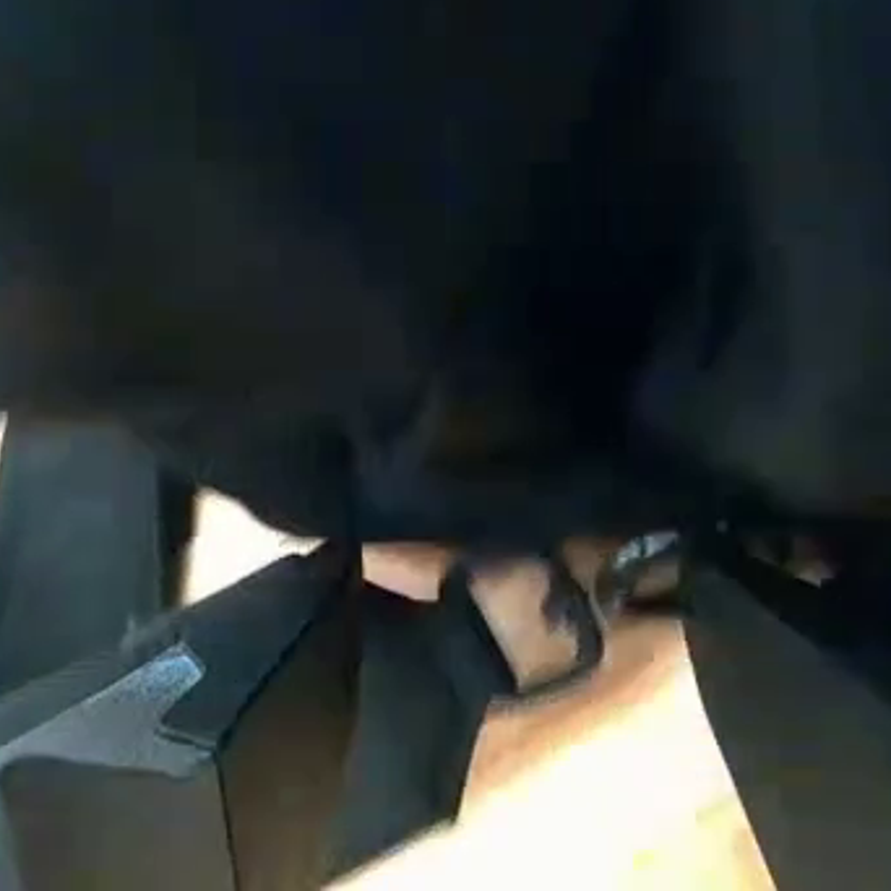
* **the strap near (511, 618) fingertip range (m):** 0.024
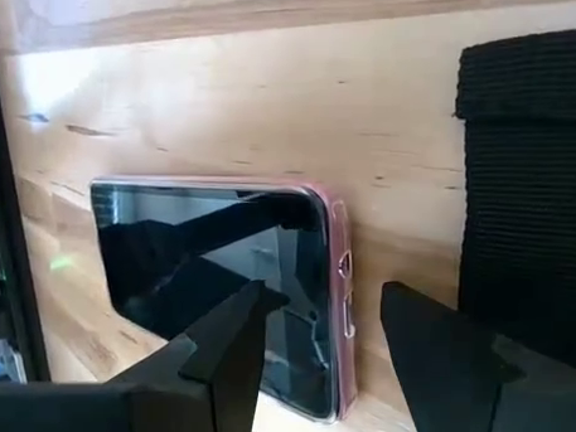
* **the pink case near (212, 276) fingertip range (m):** 0.055
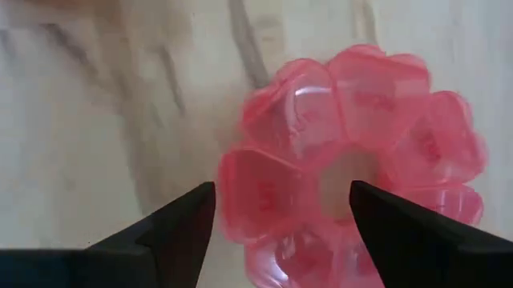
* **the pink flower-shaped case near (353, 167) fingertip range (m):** 0.039
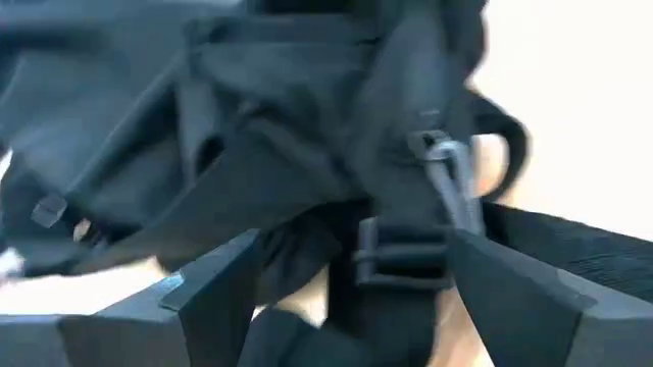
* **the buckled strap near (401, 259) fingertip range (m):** 0.024
